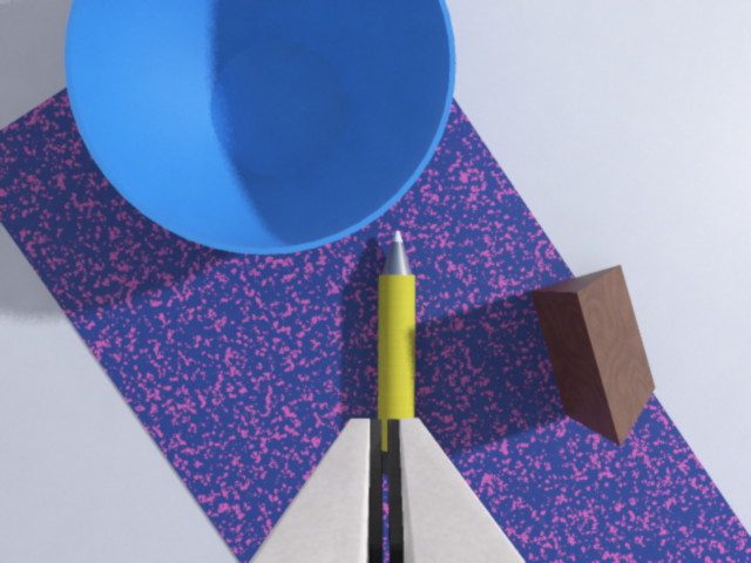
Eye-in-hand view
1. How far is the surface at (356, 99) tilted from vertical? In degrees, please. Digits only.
50
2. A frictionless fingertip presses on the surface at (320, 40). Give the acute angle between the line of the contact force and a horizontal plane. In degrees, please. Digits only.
49
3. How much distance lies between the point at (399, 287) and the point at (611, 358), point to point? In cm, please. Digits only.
9.6
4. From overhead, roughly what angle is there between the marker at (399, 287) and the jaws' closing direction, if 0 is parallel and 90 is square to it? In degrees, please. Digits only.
89
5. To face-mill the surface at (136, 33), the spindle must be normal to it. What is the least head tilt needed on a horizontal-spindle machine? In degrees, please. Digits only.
27
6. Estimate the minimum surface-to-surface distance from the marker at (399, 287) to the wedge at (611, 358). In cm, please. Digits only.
5.8
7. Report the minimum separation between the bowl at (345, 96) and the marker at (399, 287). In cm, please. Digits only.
2.9
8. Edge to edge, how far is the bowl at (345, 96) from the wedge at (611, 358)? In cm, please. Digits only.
7.7
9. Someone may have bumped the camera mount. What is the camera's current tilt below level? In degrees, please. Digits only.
87
